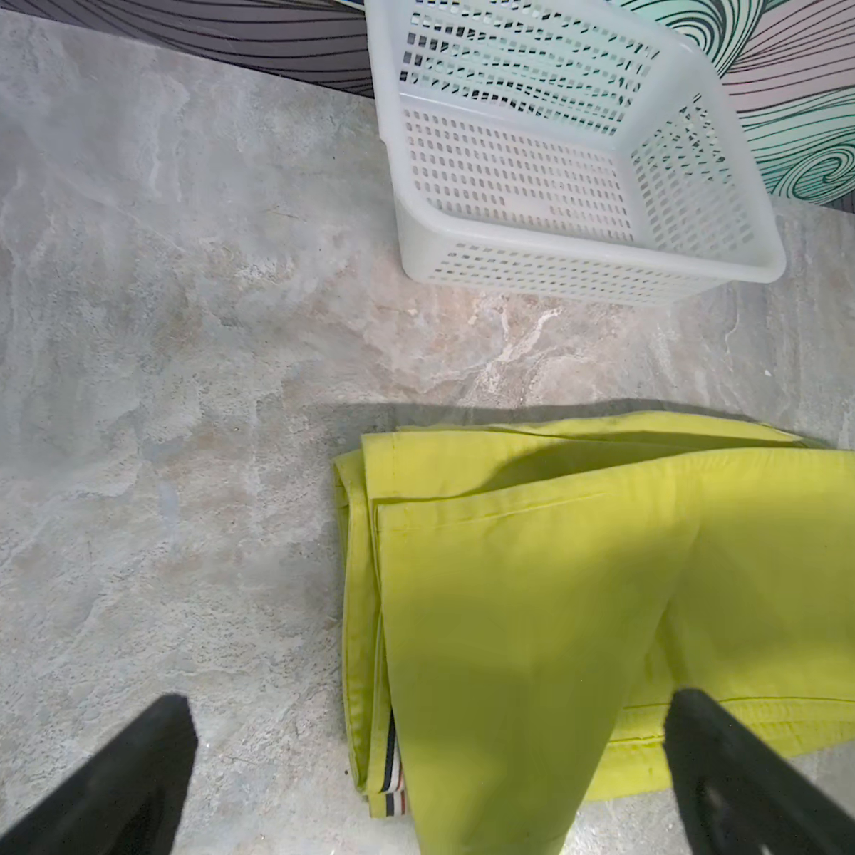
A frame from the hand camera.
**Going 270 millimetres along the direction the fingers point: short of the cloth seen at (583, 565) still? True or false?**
false

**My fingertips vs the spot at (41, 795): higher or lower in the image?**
In the image, the fingertips appear higher than the spot at (41, 795).

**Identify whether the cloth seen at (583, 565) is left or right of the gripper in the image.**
The cloth seen at (583, 565) lies to the gripper's right.

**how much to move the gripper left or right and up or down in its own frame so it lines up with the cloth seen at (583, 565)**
To line the gripper up with the cloth seen at (583, 565) in its own frame, it should move 106 millimetres to the right and 138 millimetres down.

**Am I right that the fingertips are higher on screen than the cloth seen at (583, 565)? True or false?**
False.

